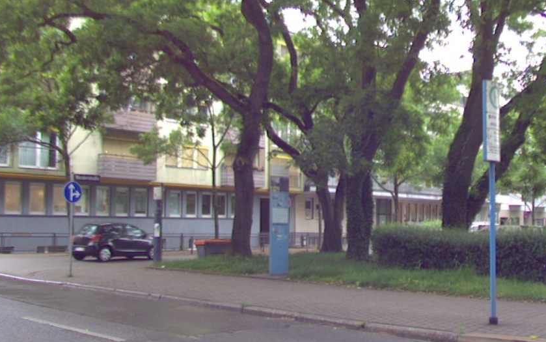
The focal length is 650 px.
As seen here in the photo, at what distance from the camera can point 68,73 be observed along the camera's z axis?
25.2 m

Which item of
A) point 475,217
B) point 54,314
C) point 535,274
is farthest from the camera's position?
point 475,217

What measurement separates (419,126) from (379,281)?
6754mm

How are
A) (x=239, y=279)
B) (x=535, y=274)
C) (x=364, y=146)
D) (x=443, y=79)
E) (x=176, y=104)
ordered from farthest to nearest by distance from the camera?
(x=176, y=104) → (x=443, y=79) → (x=364, y=146) → (x=239, y=279) → (x=535, y=274)

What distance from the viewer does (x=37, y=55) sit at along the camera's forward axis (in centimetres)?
2222

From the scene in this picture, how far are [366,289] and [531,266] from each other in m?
3.85

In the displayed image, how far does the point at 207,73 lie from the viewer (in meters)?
23.2

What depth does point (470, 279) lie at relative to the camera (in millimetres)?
13376

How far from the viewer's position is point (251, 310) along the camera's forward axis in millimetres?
11504

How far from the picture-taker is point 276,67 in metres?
24.1

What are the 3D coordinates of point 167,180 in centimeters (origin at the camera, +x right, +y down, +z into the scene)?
(-657, 64, 4228)

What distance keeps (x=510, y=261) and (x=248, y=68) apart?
12803 millimetres

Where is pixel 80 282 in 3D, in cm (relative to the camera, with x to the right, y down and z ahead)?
(-490, 281, 1730)

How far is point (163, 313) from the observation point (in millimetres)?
11749

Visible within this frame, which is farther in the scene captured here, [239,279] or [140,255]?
[140,255]

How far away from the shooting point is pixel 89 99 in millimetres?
32020

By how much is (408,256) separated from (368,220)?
11.0 feet

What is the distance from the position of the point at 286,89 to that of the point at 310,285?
12.1m

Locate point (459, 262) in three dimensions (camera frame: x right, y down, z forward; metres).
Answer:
(4.53, 2.16, 15.32)

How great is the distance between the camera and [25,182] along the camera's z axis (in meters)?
37.1

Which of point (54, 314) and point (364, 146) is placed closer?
point (54, 314)

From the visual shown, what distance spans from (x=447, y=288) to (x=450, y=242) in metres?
3.21
